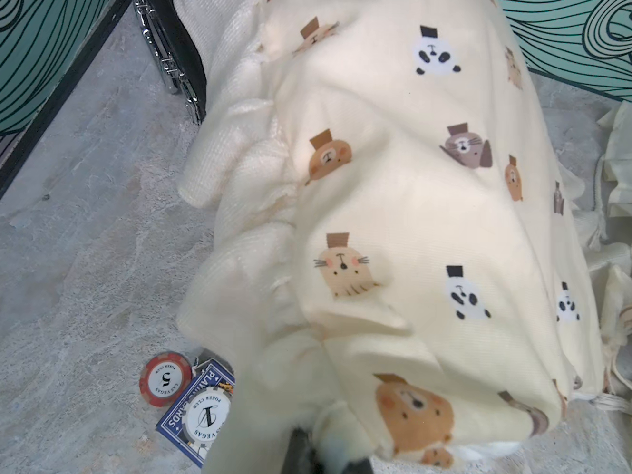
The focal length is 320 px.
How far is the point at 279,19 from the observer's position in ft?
0.632

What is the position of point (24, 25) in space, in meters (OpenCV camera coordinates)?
(-0.313, -0.212, 0.365)

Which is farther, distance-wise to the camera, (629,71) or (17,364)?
(629,71)

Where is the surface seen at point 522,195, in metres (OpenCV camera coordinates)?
(0.126, -0.023, 0.192)

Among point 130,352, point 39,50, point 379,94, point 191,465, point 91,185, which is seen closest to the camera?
point 379,94

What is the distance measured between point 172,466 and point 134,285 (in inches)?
5.68

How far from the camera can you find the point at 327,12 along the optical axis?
0.180 meters

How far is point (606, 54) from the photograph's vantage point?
1.651ft

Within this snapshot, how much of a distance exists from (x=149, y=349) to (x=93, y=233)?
4.64 inches

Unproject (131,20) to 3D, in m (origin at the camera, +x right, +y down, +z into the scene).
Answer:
(-0.226, -0.248, 0.413)

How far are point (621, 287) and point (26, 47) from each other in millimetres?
718

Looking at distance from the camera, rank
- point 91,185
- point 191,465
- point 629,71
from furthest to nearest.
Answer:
point 629,71
point 91,185
point 191,465

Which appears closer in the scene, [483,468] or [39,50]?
[483,468]

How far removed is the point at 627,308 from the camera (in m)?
0.355

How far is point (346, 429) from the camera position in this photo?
0.258 ft

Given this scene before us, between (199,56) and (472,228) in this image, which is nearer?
(472,228)

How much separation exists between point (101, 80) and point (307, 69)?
32.4 cm

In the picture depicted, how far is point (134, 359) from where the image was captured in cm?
26.6

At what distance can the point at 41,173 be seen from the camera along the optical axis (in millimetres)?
320

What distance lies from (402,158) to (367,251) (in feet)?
0.137

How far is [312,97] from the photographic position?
16.2cm

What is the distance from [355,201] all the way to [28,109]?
445 millimetres

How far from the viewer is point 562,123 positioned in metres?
0.476
